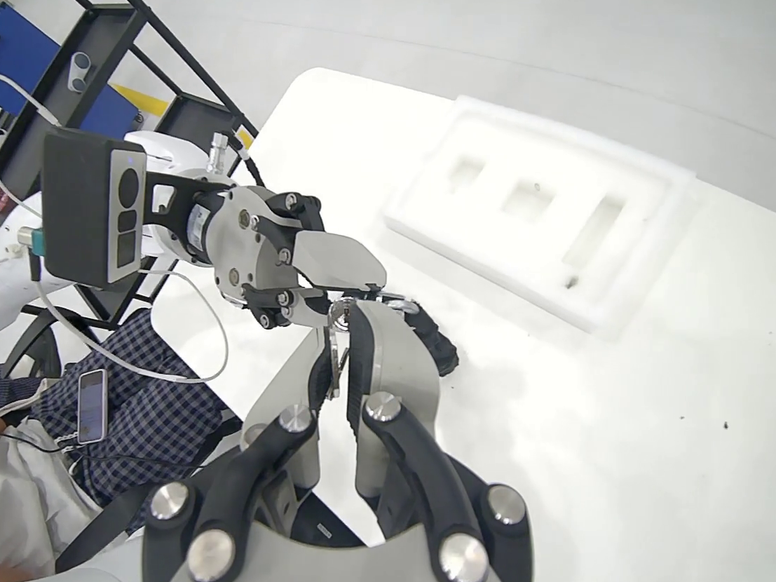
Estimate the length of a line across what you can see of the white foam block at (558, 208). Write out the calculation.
Real size ~ 30.5 cm
Endpoints: (436, 145), (652, 258)
Apparent size = sqrt((652 - 436)**2 + (258 - 145)**2) = 244 px
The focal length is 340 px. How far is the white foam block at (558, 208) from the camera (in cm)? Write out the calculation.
Distance = focal length * real size / apparent size = 340 * 30.5 / 244 = 42.5 cm
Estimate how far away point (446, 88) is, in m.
1.18
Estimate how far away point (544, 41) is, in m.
1.08
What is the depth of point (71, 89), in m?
0.74
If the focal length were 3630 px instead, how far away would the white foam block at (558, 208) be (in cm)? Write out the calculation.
Distance = focal length * real size / apparent size = 3630 * 30.5 / 244 = 453.8 cm
